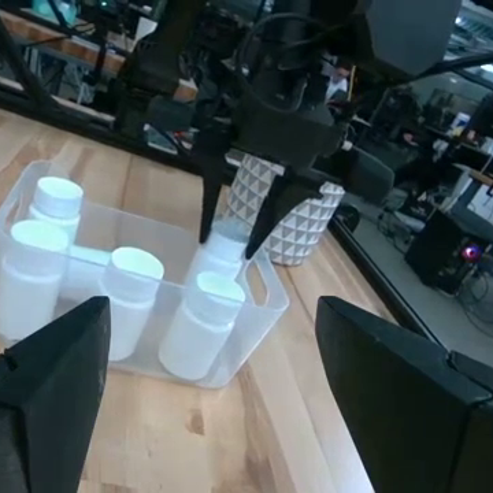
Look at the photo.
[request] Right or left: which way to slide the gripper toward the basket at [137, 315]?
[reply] Left
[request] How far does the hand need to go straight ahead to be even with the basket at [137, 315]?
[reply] ~0.150 meters
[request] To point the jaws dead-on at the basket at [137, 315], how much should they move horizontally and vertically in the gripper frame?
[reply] Left 0.038 meters, then down 0.083 meters
